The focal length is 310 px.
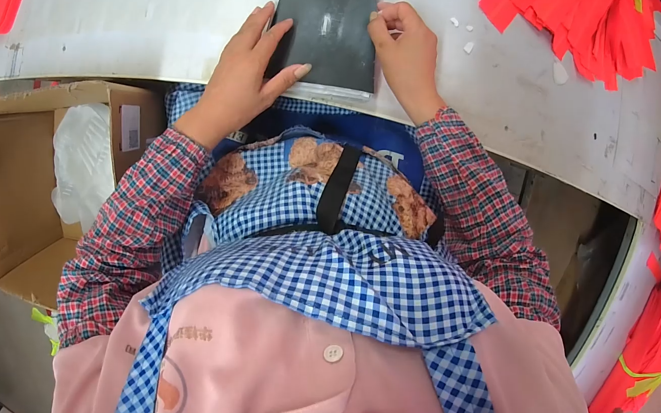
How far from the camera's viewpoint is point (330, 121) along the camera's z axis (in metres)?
0.516

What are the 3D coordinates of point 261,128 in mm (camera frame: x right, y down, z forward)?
(-115, -132, 502)

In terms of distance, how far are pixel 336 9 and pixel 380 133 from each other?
0.668ft

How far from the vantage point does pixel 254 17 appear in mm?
306

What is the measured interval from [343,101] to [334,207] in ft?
0.541

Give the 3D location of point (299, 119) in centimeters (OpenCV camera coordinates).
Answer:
(-5.4, -15.4, 53.5)

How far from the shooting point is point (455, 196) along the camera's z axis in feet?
1.069

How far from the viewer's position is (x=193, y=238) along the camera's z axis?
360 mm

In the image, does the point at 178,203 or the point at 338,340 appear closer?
the point at 338,340

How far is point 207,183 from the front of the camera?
0.390 m

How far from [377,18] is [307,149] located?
0.197 meters

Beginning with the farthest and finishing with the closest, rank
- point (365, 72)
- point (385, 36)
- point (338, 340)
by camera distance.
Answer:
point (365, 72) > point (385, 36) > point (338, 340)

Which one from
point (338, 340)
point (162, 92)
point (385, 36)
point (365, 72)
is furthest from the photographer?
point (162, 92)

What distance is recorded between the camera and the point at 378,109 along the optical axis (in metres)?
0.414

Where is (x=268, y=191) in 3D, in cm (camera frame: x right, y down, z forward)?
(-6.8, -1.7, 34.3)

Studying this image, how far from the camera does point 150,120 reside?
40.0 centimetres

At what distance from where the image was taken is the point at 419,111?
318mm

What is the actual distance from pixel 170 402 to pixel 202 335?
45 millimetres

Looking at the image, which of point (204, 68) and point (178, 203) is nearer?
point (178, 203)

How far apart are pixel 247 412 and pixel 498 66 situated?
0.524 metres

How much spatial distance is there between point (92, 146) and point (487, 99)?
0.770 meters

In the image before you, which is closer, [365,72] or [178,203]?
[178,203]

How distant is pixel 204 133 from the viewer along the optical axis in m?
0.298
